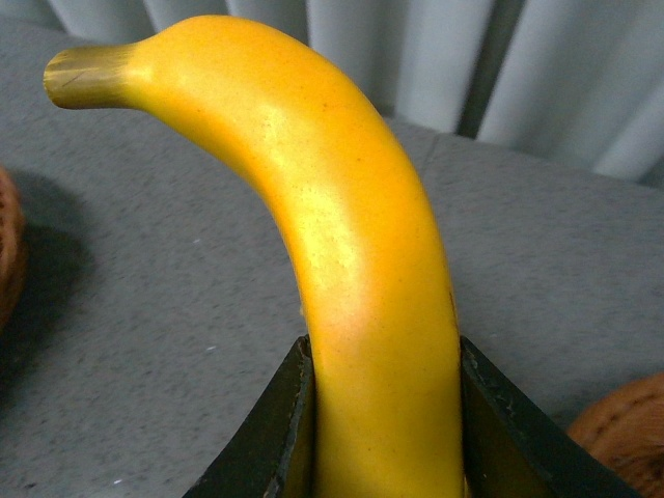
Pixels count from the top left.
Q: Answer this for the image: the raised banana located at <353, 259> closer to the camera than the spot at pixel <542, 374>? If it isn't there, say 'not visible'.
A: yes
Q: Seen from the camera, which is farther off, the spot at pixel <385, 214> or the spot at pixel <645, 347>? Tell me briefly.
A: The spot at pixel <645, 347> sits farther back.
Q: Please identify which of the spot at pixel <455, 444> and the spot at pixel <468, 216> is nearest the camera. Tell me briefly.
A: The spot at pixel <455, 444>.
